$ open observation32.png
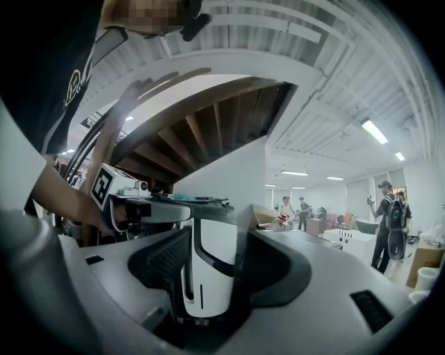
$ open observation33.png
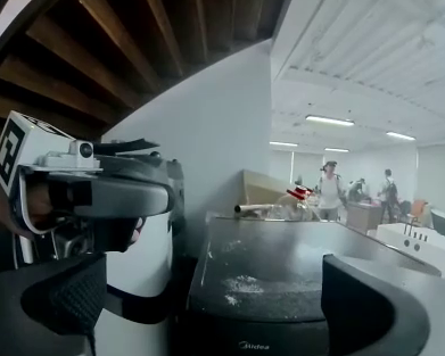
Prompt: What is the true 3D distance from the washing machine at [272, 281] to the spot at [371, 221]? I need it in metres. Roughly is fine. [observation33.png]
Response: 4.5

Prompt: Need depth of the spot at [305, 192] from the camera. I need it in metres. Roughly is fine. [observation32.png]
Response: 4.7

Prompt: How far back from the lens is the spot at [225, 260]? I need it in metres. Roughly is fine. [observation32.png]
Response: 0.5

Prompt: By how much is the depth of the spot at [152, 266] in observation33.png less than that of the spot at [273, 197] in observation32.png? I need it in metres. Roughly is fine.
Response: 5.3

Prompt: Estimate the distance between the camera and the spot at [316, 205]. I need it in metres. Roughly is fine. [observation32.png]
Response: 4.4

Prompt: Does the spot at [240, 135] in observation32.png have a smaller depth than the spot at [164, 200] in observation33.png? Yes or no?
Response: no

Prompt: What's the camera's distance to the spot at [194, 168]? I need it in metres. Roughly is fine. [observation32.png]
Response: 1.8

